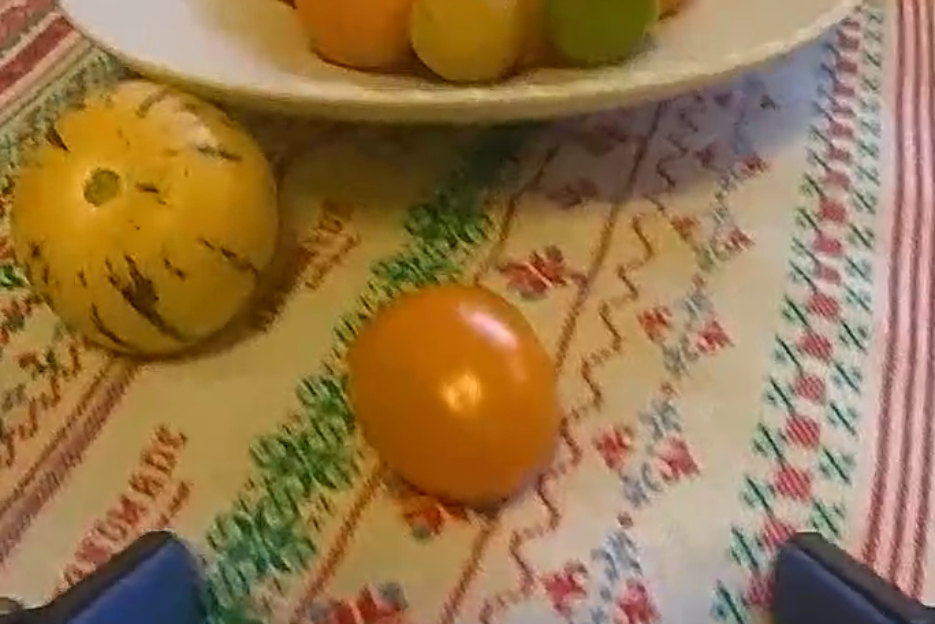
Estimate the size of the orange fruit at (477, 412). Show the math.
Actual size ≈ 3.6 cm
Opposite edges: (377, 312), (536, 471)
Apparent size = √((536 - 377)² + (471 - 312)²) = 225 px
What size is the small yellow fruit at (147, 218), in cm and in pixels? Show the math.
Actual size ≈ 4.8 cm
Opposite edges: (55, 311), (239, 127)
Apparent size = √((239 - 55)² + (311 - 127)²) = 260 px
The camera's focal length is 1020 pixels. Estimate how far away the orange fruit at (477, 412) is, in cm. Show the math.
Depth = focal length · actual size / apparent size = 1020 · 3.6 / 225 = 16.3 cm
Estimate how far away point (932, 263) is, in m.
0.21
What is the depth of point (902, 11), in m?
0.28
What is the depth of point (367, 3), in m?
0.23
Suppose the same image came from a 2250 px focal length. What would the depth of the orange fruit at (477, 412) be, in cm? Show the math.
Depth = focal length · actual size / apparent size = 2250 · 3.6 / 225 = 36.0 cm
